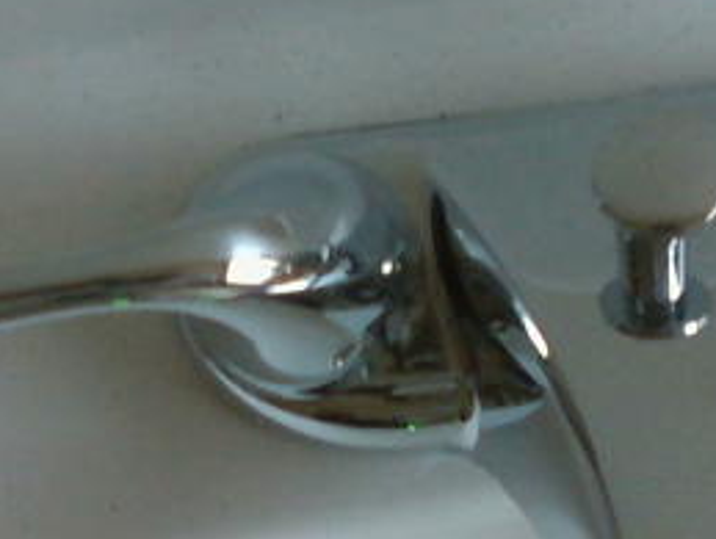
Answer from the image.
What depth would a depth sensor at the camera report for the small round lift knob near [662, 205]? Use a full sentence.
Measured from the camera, the small round lift knob near [662, 205] is 218 mm away.

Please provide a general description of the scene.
The photo is a close view of a shiny chrome tap with a long handle extending to the left edge. To its right, a short post topped by a rounded knob rises from the pale surface. The image is somewhat blurry, and bright reflections appear on the metal.

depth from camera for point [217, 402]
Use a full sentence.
As far as I can tell, point [217, 402] is 270 mm from the camera.

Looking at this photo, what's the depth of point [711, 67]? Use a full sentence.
The depth of point [711, 67] is 269 mm.

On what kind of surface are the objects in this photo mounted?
They are mounted on a smooth, pale surface that resembles the top of a washbasin.

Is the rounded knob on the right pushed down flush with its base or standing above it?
Standing above its base.

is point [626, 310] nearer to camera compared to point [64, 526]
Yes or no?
Yes

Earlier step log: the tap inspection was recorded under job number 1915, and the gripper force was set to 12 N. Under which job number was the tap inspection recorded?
Job number 1915.

